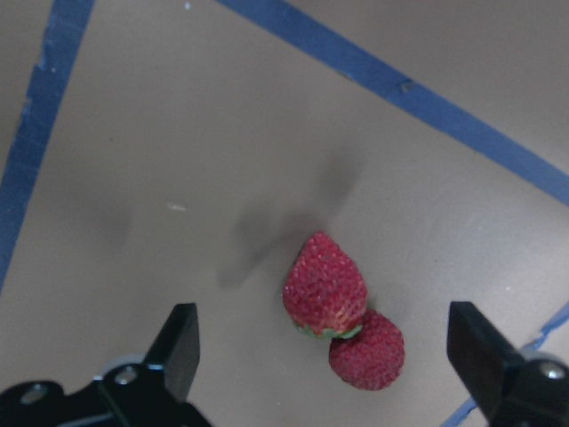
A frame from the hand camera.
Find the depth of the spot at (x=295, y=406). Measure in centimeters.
roughly 21.1 cm
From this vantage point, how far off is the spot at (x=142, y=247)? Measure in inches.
roughly 6.2 in
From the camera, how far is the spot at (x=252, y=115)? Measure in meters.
roughly 0.137 m
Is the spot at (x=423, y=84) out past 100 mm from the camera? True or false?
true
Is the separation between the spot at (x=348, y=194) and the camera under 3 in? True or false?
false
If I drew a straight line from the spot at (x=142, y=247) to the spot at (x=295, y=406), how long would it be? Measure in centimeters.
roughly 11.7 cm
